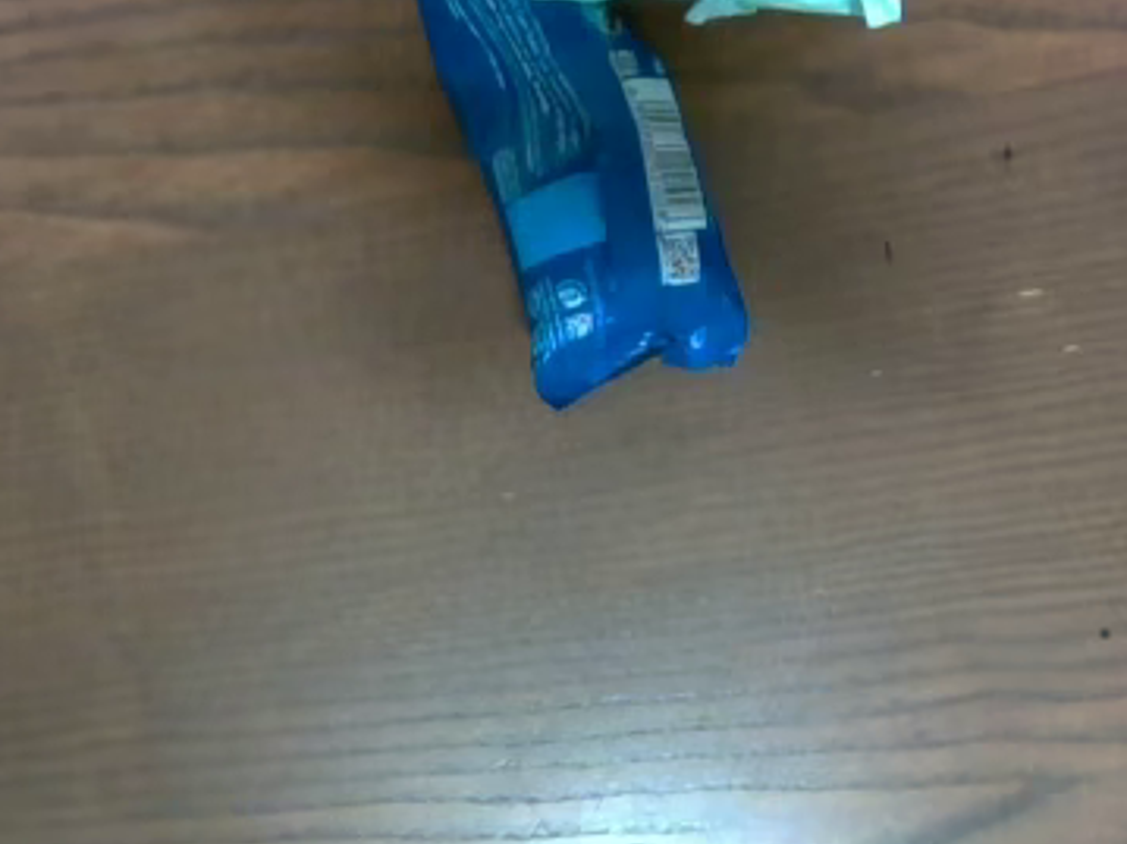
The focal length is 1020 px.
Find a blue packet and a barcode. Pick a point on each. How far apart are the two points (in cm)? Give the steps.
Blue packet: at (563, 95), depth ≈ 23.3 cm
Barcode: at (651, 101), depth ≈ 23.3 cm
Offset in the image plane ≈ 2.0 cm
Depth offset = 23.3 - 23.3 = 0.0 cm
Straight-line distance = sqrt(offset in the image plane^2 + depth offset^2) = sqrt(2.0^2 + 0.0^2) = 2.0 cm
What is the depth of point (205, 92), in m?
0.269
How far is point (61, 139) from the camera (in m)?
0.271
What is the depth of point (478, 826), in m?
0.278
